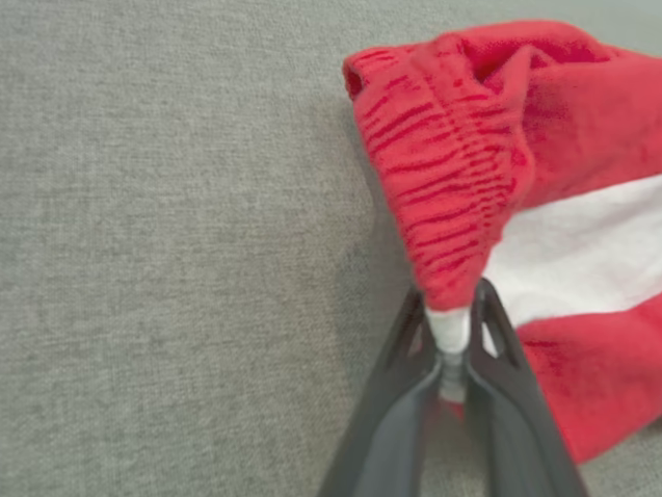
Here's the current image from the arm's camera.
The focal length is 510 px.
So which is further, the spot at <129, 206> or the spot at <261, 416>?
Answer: The more distant is the spot at <129, 206>.
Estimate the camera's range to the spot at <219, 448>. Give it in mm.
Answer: The camera is 113mm from the spot at <219, 448>.
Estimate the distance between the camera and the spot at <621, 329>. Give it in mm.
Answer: I'd estimate 117mm.
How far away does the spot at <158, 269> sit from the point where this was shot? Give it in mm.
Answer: Maybe 135mm.
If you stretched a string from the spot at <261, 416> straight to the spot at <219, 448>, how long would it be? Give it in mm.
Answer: Roughly 11mm.
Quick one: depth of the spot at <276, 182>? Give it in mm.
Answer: Looks like 160mm.
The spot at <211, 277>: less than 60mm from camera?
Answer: Nope.
